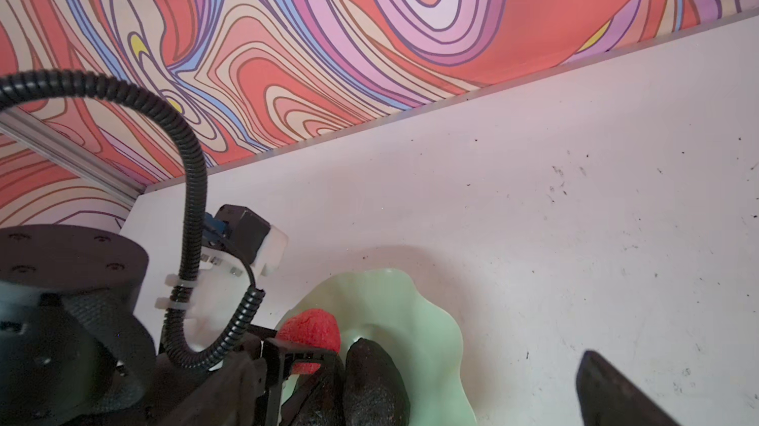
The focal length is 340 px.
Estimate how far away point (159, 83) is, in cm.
56.5
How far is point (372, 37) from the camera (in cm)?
50.0
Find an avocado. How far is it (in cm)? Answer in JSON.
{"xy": [374, 400], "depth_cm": 29.3}
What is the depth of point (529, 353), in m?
0.32
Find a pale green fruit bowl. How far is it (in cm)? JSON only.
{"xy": [377, 305], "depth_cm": 35.9}
